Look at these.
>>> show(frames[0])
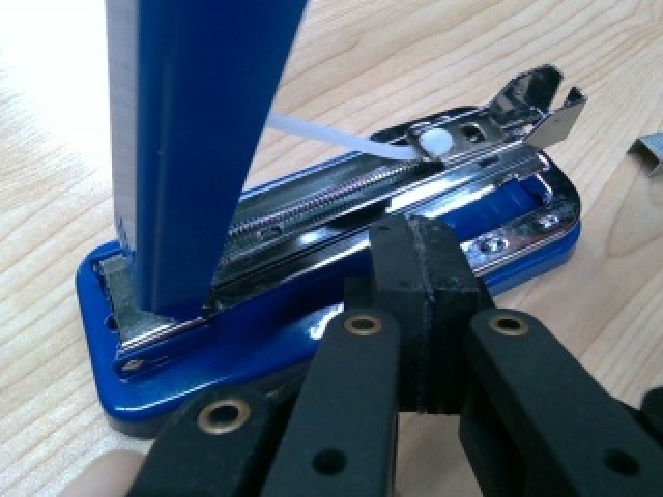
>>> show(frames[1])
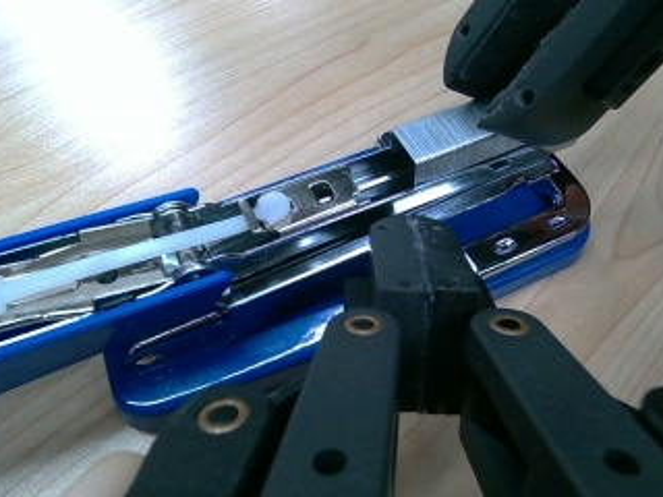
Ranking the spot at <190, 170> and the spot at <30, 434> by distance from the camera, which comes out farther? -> spot at <190, 170>
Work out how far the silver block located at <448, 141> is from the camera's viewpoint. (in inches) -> 4.3
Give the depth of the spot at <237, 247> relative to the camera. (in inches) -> 3.7
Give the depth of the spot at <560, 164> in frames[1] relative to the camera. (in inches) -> 5.0
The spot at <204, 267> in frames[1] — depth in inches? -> 3.5
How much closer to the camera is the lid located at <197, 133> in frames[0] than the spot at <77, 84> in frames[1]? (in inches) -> 4.2
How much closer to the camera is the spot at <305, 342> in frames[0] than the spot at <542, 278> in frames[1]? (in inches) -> 0.8
